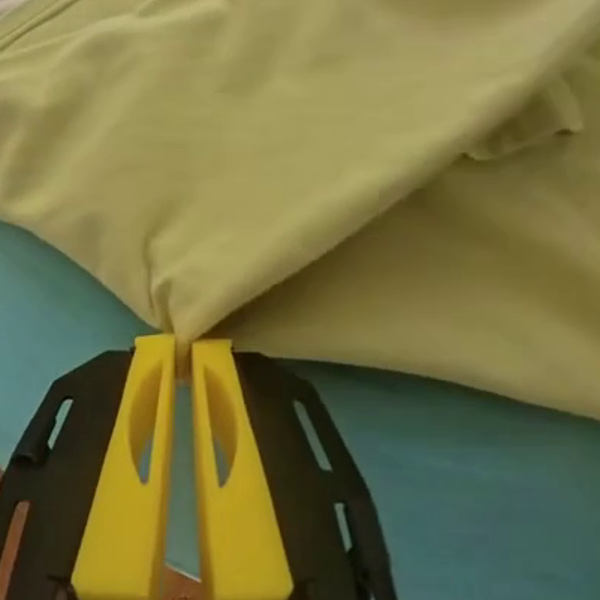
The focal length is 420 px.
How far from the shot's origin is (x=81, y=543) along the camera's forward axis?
5.7 centimetres

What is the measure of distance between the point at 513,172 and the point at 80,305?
0.235 m

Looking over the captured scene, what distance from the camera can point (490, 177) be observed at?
182mm

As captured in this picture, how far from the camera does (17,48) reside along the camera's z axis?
0.230 meters

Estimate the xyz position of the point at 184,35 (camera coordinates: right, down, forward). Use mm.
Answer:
(-57, -154, 211)

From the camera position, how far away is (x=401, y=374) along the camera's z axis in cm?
20.0

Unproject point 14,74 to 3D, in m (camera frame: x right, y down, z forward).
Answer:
(-0.178, -0.159, 0.215)

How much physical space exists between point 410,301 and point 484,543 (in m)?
0.131

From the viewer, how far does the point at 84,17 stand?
22.8 centimetres

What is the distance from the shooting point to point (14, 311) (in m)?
0.221

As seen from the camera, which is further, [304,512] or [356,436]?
[356,436]

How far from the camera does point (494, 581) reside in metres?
0.185

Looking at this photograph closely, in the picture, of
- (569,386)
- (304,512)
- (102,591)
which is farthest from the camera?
(569,386)

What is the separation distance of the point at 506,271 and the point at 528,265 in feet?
0.037

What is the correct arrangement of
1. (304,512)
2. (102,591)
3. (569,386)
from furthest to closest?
(569,386) → (304,512) → (102,591)

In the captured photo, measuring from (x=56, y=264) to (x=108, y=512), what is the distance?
203 millimetres

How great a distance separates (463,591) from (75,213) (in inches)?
11.40

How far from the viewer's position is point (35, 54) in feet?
0.730

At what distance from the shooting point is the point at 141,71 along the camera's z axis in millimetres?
211

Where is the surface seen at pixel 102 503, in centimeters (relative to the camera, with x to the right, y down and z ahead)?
(-3.5, 3.7, 6.5)

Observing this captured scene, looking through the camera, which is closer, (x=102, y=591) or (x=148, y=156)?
(x=102, y=591)

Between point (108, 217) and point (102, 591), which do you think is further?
point (108, 217)

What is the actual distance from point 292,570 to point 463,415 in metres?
0.156
